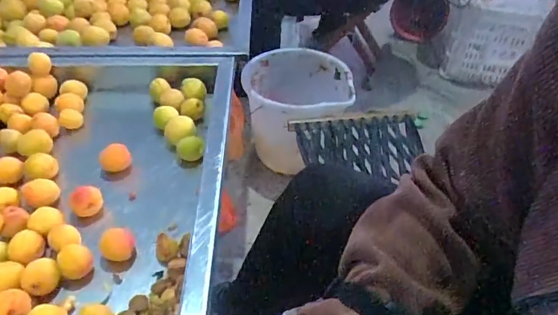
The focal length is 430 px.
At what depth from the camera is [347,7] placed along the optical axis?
124.8 cm

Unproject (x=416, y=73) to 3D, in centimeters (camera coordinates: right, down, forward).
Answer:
(44.9, -27.2, 139.9)

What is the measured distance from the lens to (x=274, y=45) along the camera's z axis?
1.365 m

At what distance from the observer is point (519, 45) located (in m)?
1.366

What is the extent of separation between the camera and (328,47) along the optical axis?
1346mm

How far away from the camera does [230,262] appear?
3.180ft

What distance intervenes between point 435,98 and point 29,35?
1.100 m

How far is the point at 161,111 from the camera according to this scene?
2.177 feet

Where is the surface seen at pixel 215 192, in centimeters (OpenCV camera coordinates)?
(-7.7, 4.3, 52.0)

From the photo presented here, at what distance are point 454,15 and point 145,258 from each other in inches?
48.78

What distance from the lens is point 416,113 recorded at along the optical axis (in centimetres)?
132.0

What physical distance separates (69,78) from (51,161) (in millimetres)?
197

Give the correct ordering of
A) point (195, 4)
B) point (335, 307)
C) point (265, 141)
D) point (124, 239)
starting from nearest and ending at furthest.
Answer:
point (335, 307) → point (124, 239) → point (195, 4) → point (265, 141)

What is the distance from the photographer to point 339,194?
2.645ft

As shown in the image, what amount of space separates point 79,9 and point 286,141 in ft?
1.766

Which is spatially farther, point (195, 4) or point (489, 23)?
point (489, 23)

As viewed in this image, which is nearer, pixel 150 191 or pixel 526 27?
pixel 150 191

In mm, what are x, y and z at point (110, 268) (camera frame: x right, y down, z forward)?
(-191, 126, 489)

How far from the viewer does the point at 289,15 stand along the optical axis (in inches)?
49.75

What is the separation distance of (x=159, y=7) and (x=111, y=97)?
0.265 m

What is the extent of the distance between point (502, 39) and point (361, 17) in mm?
459

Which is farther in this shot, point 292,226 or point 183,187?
point 292,226

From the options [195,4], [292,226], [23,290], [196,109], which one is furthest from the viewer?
[195,4]
